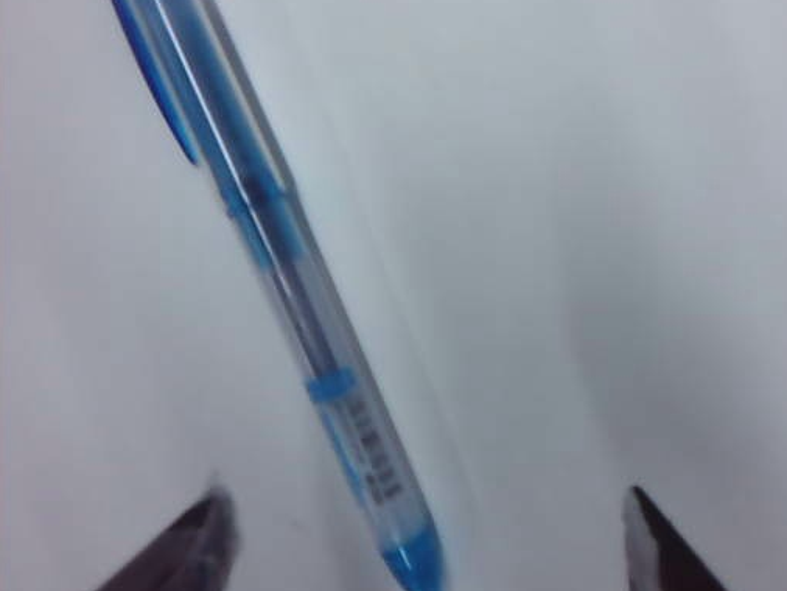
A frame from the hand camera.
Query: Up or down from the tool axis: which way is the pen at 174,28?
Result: up
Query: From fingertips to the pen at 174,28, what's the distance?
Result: 4.1 inches
